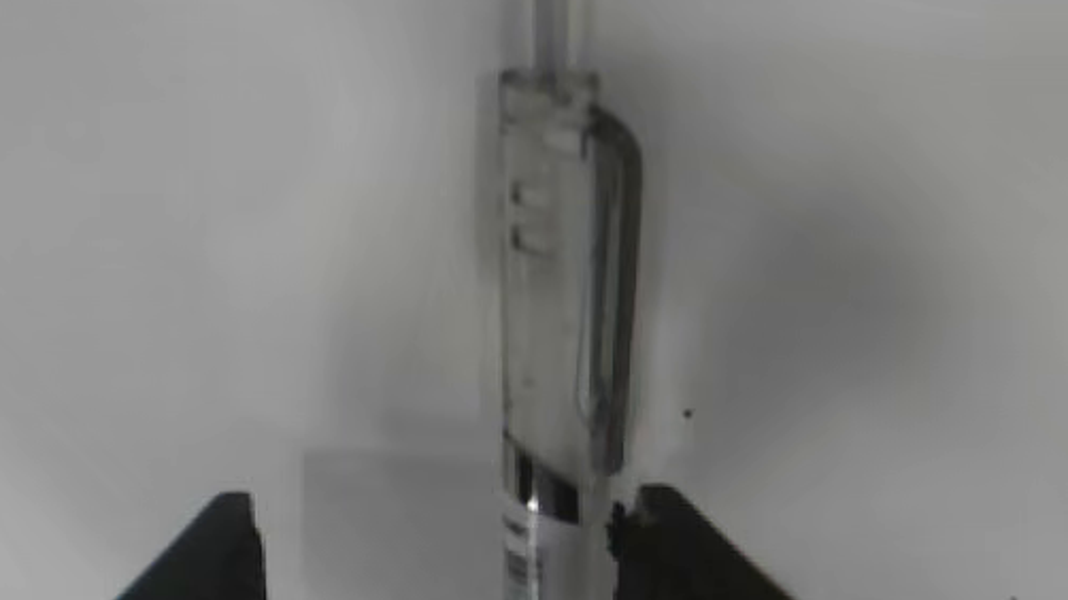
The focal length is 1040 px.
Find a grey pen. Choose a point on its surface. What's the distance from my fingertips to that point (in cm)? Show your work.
Where the fingertips would meet: at (435, 519), depth: about 12.1 cm
Grey pen: at (571, 158), depth: about 11.0 cm
Forward = object depth - fingertip depth = 11.0 - 12.1 = -1.1 cm
Right of the fingertips: about 1.5 cm
Down from the fingertips: about -4.0 cm
Straight-line distance = sqrt(forward^2 + right^2 + down^2) = sqrt((-1.1)^2 + 1.5^2 + (-4.0)^2) = 4.4 cm
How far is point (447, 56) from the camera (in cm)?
11.7
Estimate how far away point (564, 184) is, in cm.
11.1
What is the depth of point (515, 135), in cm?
11.1
